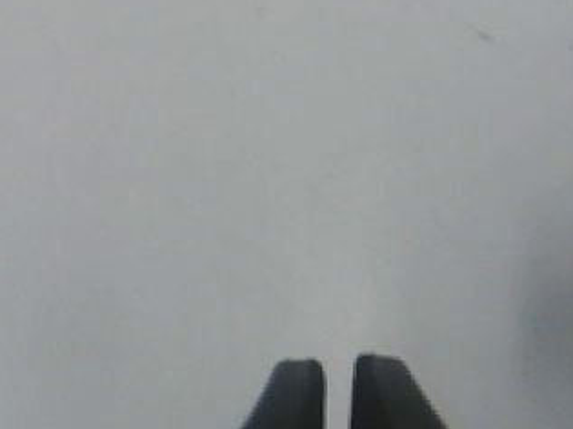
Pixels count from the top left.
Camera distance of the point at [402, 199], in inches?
Its depth is about 8.4 inches.
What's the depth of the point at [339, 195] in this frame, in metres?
Roughly 0.219 metres.
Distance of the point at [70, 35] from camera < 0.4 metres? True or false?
True.
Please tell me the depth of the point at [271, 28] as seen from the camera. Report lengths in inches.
Depth: 8.9 inches.
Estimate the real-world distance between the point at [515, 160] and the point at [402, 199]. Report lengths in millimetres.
Approximately 28 millimetres.
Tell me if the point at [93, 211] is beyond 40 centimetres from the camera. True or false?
False.
